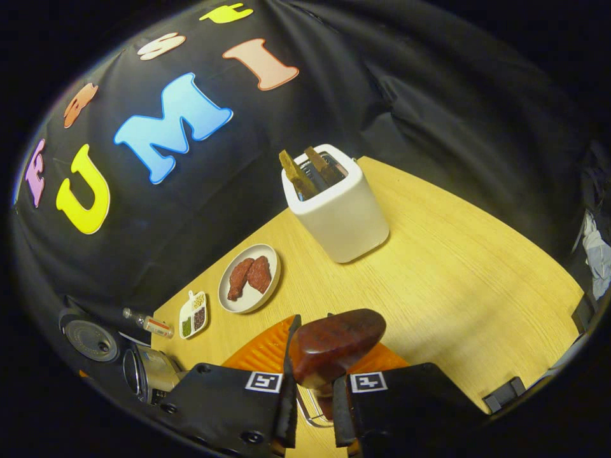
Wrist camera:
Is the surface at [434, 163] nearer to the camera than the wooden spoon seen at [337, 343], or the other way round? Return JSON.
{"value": "wooden spoon seen at [337, 343]"}
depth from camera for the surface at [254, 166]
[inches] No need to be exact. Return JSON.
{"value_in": 26}
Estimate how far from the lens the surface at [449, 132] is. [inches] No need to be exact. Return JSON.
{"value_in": 20}
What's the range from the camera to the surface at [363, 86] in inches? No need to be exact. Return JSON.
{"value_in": 23}
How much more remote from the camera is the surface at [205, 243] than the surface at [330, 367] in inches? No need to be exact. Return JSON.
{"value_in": 26}
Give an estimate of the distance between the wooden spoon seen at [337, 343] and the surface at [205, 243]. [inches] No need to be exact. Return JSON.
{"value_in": 30}
